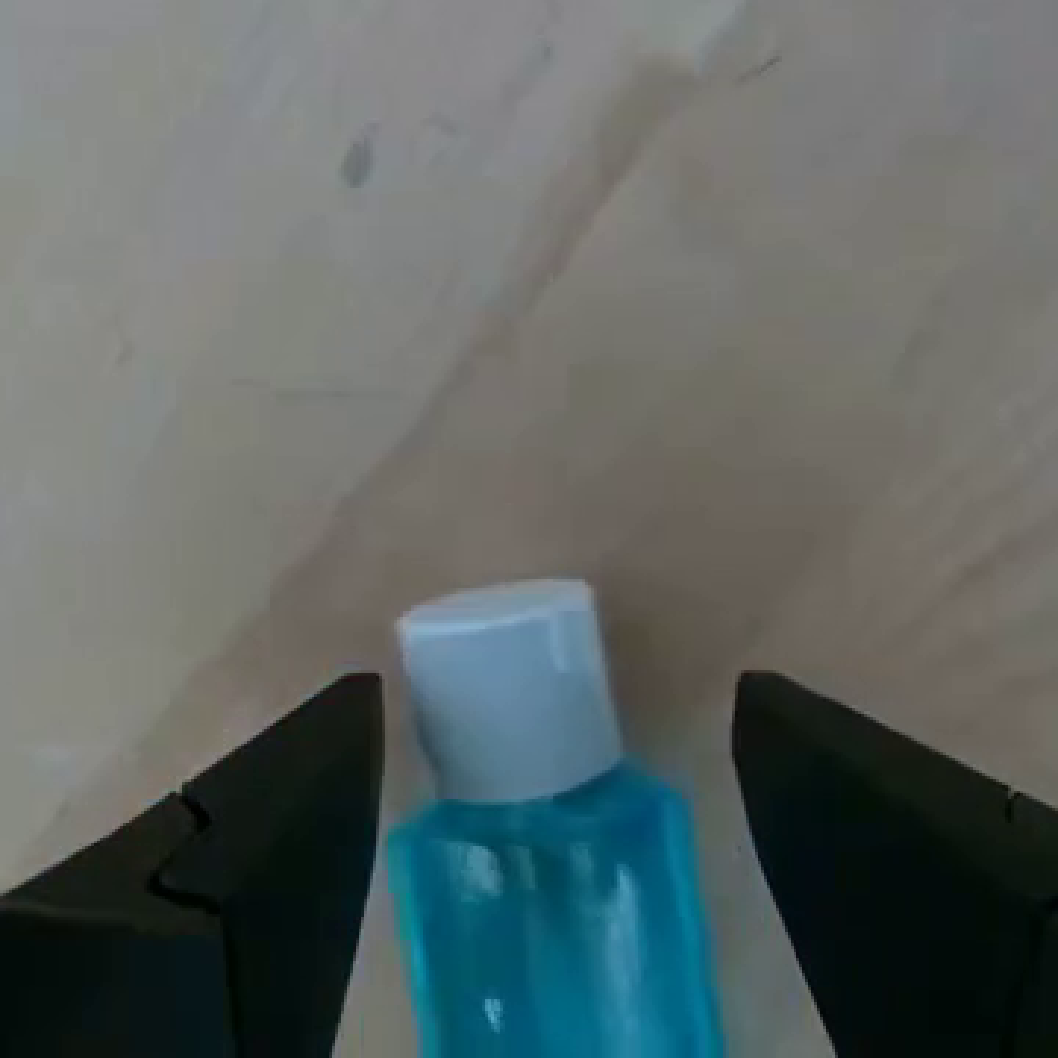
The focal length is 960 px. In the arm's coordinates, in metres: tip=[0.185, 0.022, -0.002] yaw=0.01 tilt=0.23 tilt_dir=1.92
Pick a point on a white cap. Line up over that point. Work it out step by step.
White cap: at (504, 683)
Going straight down, the gripper lands at: (553, 704)
Offset right in the image ≈ -0.006 m
Offset up in the image ≈ 0.004 m
Image right, in the arm's axes = (cos(yaw), sin(yaw)) = (cos(0.01), sin(0.01)) = (1.000, 0.010)
Image up, in the arm's axes = (-sin(yaw), cos(yaw)) = (-0.010, 1.000)
Move = offset right × image right + offset up × image up = -0.006 × (1.000, 0.010) + 0.004 × (-0.010, 1.000) = (-0.006, 0.004) m
Goal = tip + move = (0.185, 0.022) + (-0.006, 0.004) = (0.179, 0.026) m
Distance to move = √((-0.006)² + 0.004²) = 0.007 m
Lined up to begin with (within 0.02 m)? 0.007 < 0.02, so yes
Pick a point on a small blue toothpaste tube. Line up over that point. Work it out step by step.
Small blue toothpaste tube: at (542, 880)
Going straight down, the gripper lands at: (553, 704)
Offset right in the image ≈ -0.001 m
Offset up in the image ≈ -0.019 m
Image right, in the arm's axes = (cos(yaw), sin(yaw)) = (cos(0.01), sin(0.01)) = (1.000, 0.010)
Image up, in the arm's axes = (-sin(yaw), cos(yaw)) = (-0.010, 1.000)
Move = offset right × image right + offset up × image up = -0.001 × (1.000, 0.010) + (-0.019) × (-0.010, 1.000) = (-0.001, -0.019) m
Goal = tip + move = (0.185, 0.022) + (-0.001, -0.019) = (0.184, 0.003) m
Distance to move = √((-0.001)² + (-0.019)²) = 0.019 m
Lined up to begin with (within 0.02 m)? 0.019 < 0.02, so yes
